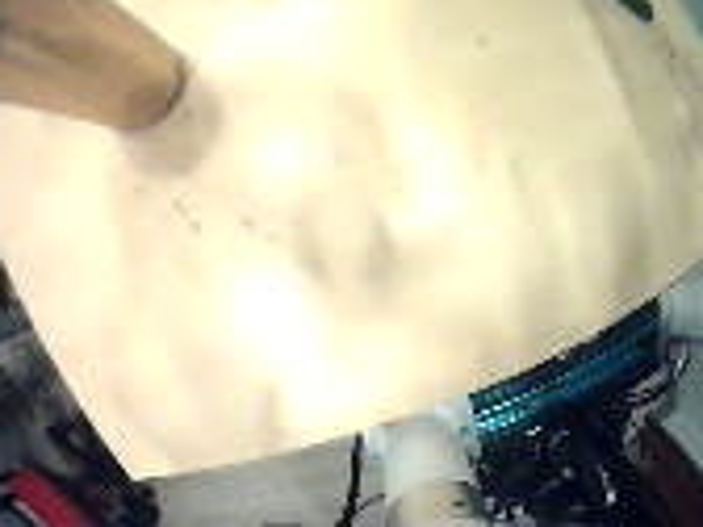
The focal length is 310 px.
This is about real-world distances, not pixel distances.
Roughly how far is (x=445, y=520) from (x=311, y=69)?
39.4cm

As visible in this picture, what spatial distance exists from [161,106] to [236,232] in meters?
0.140

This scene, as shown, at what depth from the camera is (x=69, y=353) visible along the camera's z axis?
0.925ft

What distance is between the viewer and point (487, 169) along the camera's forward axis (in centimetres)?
28.1

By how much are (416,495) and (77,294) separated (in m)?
0.427

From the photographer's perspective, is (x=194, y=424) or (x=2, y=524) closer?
(x=194, y=424)

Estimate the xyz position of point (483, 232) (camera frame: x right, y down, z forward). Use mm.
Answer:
(119, -30, 288)

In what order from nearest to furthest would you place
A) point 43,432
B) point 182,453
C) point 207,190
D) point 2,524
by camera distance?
point 207,190 → point 182,453 → point 2,524 → point 43,432

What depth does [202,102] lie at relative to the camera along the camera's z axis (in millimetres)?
257

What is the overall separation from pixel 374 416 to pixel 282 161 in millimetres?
267

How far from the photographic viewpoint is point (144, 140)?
257mm

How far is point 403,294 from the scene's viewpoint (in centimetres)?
29.3

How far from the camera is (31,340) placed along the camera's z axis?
0.972 meters

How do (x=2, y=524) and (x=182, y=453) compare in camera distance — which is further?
(x=2, y=524)

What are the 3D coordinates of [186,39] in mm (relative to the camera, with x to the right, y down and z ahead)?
(-141, -229, 246)

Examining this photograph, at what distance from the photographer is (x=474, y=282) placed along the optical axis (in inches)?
11.58

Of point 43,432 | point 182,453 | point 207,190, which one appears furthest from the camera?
point 43,432

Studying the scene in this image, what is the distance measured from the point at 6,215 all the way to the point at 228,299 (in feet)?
1.135

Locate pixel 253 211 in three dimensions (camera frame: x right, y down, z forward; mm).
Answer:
(-86, -49, 275)

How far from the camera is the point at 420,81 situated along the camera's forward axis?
0.876 ft

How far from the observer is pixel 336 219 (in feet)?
0.919

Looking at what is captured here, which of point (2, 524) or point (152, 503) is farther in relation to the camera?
point (152, 503)

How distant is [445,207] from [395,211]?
0.045 meters
